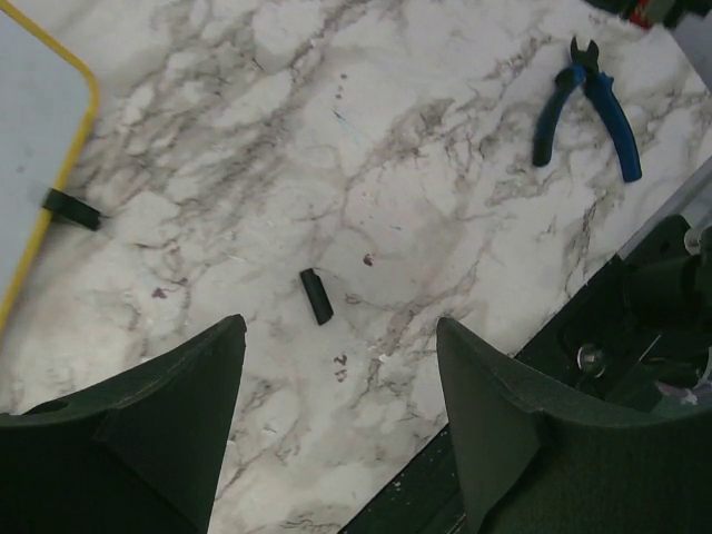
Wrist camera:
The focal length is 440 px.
1. Along the viewing direction, how far away is pixel 254,239, in millimetres? A rough figure will do. Leave out the unit.
320
2. If I'm looking through this camera, how far away is pixel 358,414, in millimetres? A rough figure will do. Leave out the unit.
323
3. Quick one: pixel 55,126 or pixel 147,138, which is farther out from the camera?
pixel 147,138
4. How much distance separates the camera from pixel 556,225, in millimetres? A rough figure will do. Leave out the unit.
399
5. Give me the range from the camera to pixel 57,295. Answer in millimetres. A rough figure will do. Leave out the unit.
279
6. Pixel 273,327 is how far from the camera, in millimetres? A rough figure will do. Leave out the unit.
314
